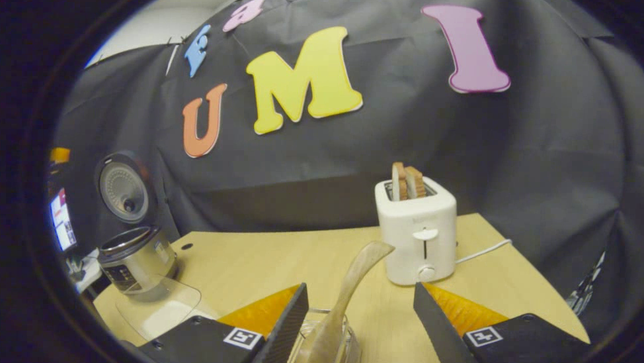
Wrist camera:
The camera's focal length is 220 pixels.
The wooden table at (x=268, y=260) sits 0.51m from the camera.
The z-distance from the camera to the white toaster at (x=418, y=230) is 0.29m.
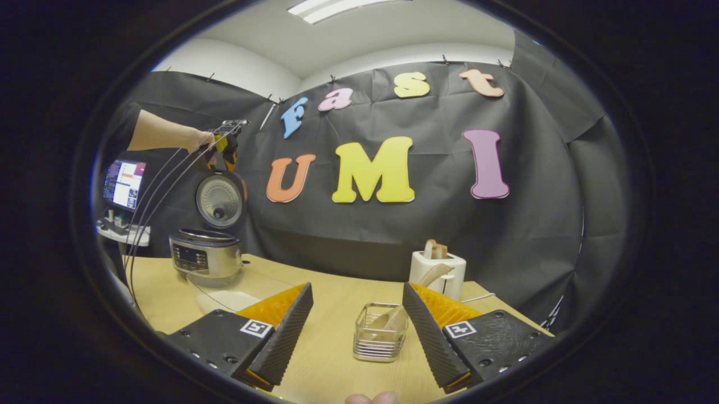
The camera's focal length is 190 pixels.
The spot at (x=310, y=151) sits 0.93m from the camera.
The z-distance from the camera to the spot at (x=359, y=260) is 0.74m.
